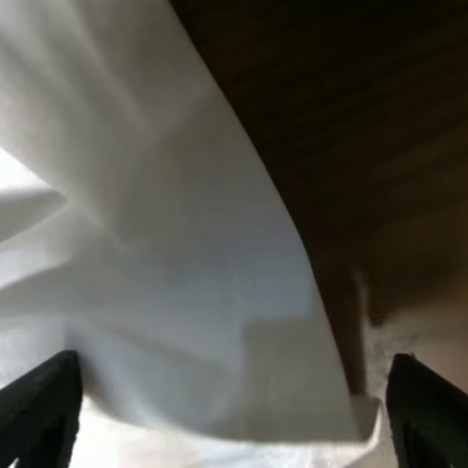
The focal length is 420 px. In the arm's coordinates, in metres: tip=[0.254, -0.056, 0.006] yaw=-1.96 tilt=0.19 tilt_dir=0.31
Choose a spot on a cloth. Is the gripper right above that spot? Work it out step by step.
Cloth: at (53, 213)
Going straight down, the gripper lands at: (239, 357)
Offset right in the image ≈ -0.045 m
Offset up in the image ≈ 0.037 m
Image right, in the arm's axes = (cos(yaw), sin(yaw)) = (cos(-1.96), sin(-1.96)) = (-0.379, -0.925)
Image up, in the arm's axes = (-sin(yaw), cos(yaw)) = (0.925, -0.379)
Move = offset right · image right + offset up · image up = -0.045 · (-0.379, -0.925) + 0.037 · (0.925, -0.379) = (0.051, 0.028) m
Goal = tip + move = (0.254, -0.056) + (0.051, 0.028) = (0.305, -0.028) m
Distance to move = √(0.051² + 0.028²) = 0.058 m
Lined up (within 0.02 m)? 0.058 ≥ 0.02, so no
